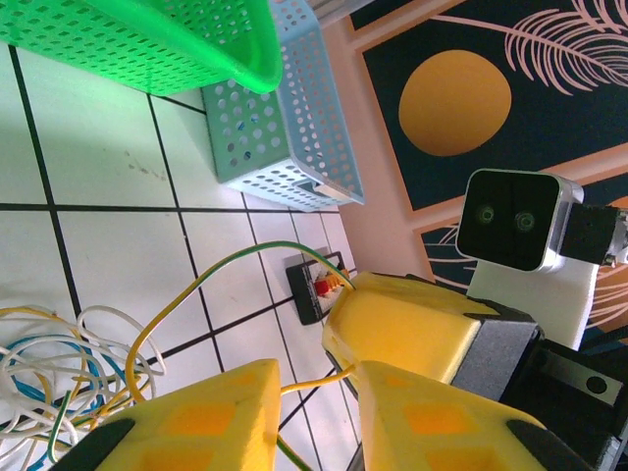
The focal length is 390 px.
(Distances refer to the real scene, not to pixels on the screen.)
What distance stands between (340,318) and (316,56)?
52.0cm

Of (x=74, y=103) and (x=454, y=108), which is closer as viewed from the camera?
(x=74, y=103)

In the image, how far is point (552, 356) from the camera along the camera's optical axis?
148mm

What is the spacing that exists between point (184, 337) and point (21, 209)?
0.128 metres

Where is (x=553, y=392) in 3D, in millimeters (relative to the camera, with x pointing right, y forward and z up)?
(91, 144, -58)

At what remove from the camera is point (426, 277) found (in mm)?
685

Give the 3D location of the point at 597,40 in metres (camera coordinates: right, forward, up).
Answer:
(0.426, 0.575, 0.294)

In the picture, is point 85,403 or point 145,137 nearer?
point 85,403

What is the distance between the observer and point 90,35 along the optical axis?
20.6cm

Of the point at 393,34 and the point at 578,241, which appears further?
the point at 393,34

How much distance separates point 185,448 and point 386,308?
0.230ft

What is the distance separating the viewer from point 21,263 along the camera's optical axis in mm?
190

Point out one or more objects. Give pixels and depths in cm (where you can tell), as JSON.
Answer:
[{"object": "glossy white tiled table", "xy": [98, 147], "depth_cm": 25.1}, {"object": "cables", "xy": [68, 368]}]

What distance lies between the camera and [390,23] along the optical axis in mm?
689

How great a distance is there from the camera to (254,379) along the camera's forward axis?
0.260 ft

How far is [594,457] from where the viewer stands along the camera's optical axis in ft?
0.406

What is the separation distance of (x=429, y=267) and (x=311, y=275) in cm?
31.4

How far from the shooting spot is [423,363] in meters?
0.109
